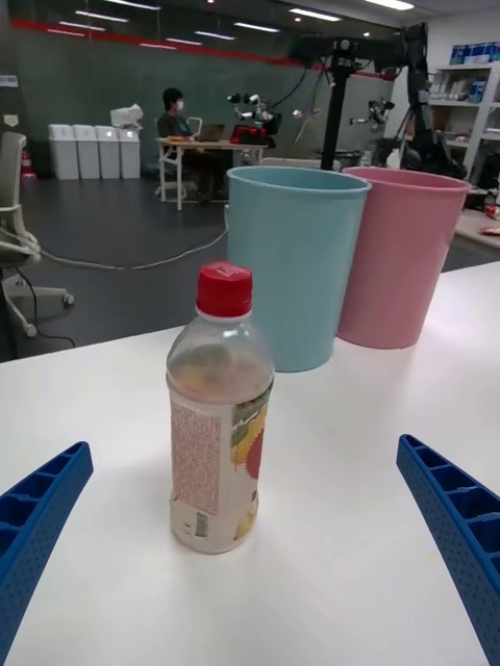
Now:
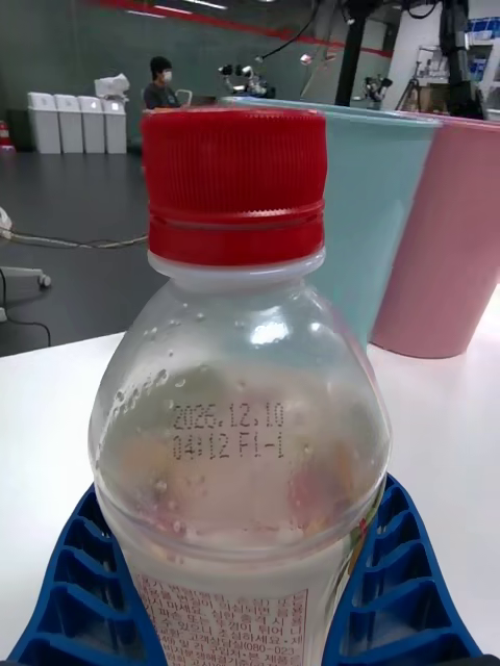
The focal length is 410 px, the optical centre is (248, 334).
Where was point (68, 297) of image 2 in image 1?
[90, 313]
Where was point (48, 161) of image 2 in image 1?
[67, 187]
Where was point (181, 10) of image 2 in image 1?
[192, 42]
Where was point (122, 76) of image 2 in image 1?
[136, 106]
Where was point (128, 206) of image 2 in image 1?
[143, 228]
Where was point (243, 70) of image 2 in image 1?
[250, 98]
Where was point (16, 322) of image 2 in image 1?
[45, 335]
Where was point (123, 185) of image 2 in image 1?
[138, 208]
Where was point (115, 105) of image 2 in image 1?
[129, 133]
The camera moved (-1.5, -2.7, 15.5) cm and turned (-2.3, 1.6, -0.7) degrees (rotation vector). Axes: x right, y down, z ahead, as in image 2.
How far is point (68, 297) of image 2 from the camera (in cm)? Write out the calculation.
In image 1: (90, 313)
Lens distortion: small
Without the rotation = (90, 313) rotated by (2.3, -1.6, 0.7) degrees = (77, 294)
Parallax in x = 77 - 68 = 9 px, too small to triangulate
Estimated depth ~ 220.9 cm
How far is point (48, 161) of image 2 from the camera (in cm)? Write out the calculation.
In image 1: (67, 187)
Lens distortion: small
Without the rotation = (67, 187) rotated by (2.3, -1.6, 0.7) degrees = (52, 164)
Parallax in x = 52 - 48 = 4 px, too small to triangulate
Estimated depth ~ 549.0 cm
